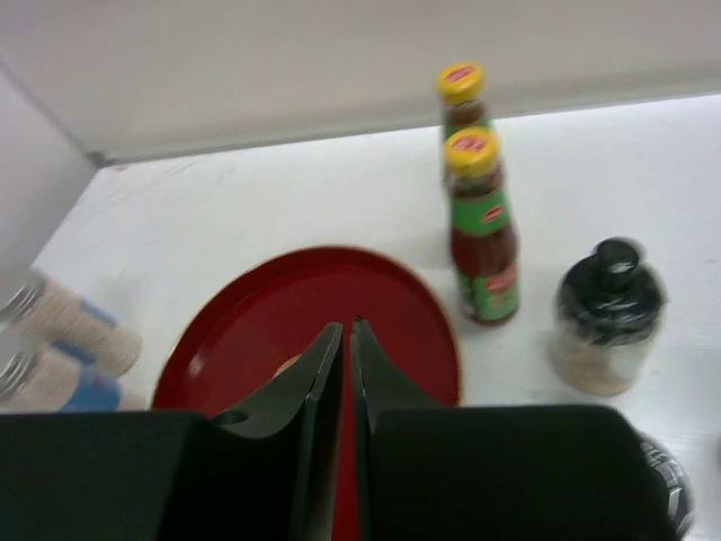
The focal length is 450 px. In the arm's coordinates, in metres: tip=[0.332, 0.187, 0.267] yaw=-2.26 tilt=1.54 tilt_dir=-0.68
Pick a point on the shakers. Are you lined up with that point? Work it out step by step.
Shakers: pixel (62, 339)
Spot straight below the gripper: (456, 490)
Error right in the image ≈ -0.352 m
Error up in the image ≈ 0.140 m
Image right, in the arm's axes = (cos(yaw), sin(yaw)) = (cos(-2.26), sin(-2.26)) = (-0.636, -0.772)
Image up, in the arm's axes = (-sin(yaw), cos(yaw)) = (0.772, -0.636)
Move = error right × image right + error up × image up = -0.352 × (-0.636, -0.772) + 0.140 × (0.772, -0.636) = (0.332, 0.183) m
Target = tip + move = (0.332, 0.187) + (0.332, 0.183) = (0.664, 0.370) m
Length of the move = √(0.332² + 0.183²) = 0.379 m
Lined up (within 0.02 m)? 0.379 ≥ 0.02, so no
